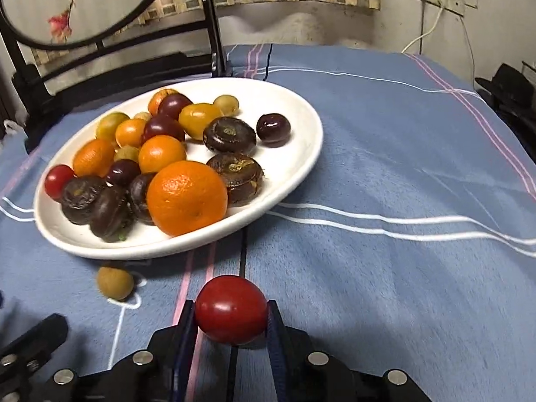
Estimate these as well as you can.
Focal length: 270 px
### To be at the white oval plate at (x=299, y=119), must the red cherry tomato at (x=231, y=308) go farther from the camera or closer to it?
farther

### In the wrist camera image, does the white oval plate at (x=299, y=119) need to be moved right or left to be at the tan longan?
left

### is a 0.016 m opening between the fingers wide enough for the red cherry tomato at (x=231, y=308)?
nope

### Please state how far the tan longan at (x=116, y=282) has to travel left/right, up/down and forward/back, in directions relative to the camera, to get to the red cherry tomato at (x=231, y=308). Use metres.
0.066 to the right, 0.003 down, 0.038 back

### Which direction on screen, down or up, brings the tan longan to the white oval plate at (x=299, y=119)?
up

